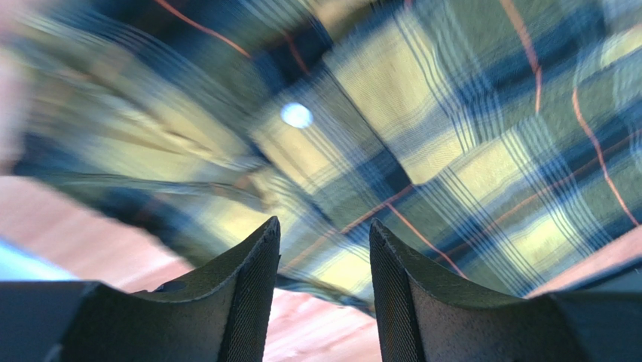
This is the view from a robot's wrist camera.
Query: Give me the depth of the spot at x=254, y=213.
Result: about 22.7 cm
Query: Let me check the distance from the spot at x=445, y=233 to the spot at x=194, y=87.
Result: about 21.3 cm
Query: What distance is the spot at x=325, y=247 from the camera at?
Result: about 25.6 cm
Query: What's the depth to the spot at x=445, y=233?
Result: about 26.6 cm
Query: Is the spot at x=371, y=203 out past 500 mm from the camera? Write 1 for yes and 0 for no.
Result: 0
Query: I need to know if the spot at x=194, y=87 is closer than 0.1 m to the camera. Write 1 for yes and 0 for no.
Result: 0
